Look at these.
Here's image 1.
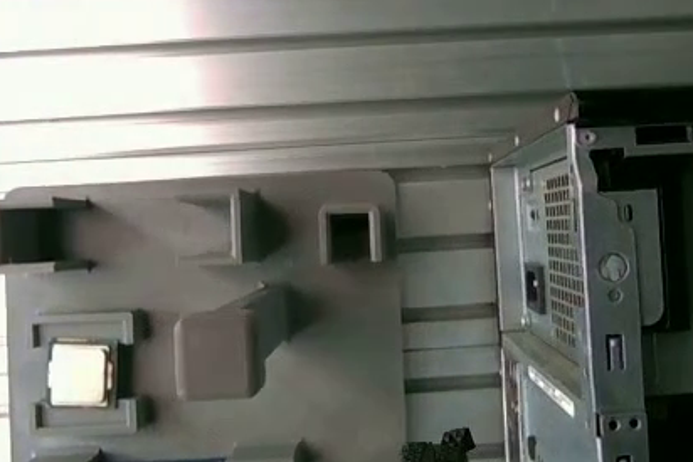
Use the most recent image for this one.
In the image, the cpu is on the left.
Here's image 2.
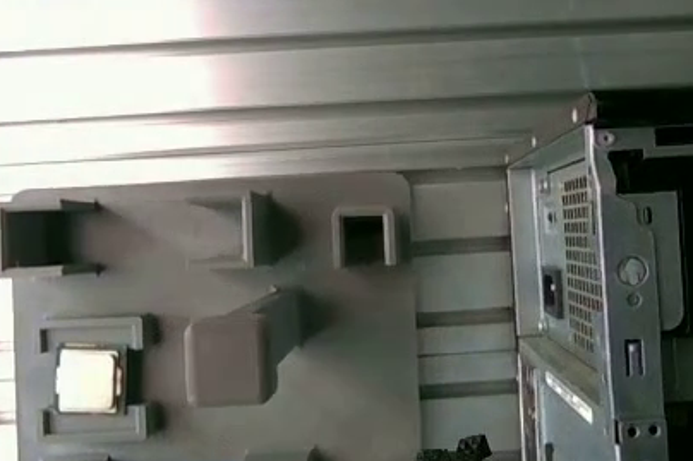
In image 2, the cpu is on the left.
